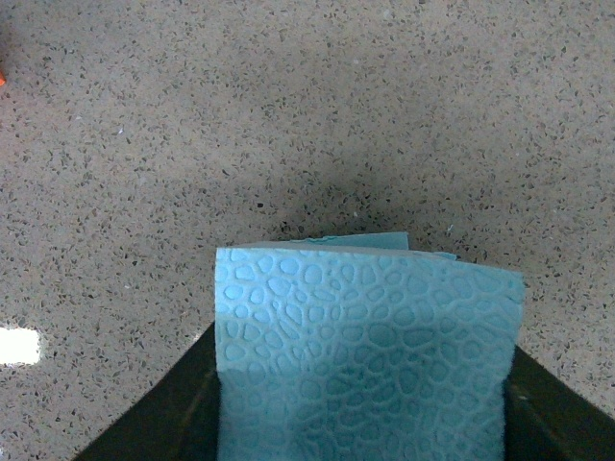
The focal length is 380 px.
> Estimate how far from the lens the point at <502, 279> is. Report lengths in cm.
7
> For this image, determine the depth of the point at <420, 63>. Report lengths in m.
0.20
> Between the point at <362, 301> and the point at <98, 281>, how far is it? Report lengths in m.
0.17
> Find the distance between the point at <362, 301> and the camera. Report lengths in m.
0.07
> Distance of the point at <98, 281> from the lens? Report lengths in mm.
197
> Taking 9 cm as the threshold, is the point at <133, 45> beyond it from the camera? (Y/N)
Y
